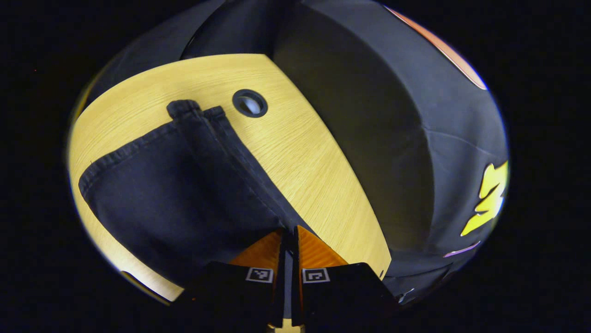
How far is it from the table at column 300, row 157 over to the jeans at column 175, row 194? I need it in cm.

Looks like 16.7 centimeters.

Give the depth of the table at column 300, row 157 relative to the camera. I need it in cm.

Close to 21.1 centimeters.

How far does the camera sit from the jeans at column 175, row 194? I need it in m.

0.093 meters from the camera.

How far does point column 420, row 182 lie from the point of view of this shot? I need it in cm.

The camera is 20.1 centimeters from point column 420, row 182.

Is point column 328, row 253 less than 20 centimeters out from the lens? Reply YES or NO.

YES.

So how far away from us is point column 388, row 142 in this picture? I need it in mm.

That's 201 millimeters.

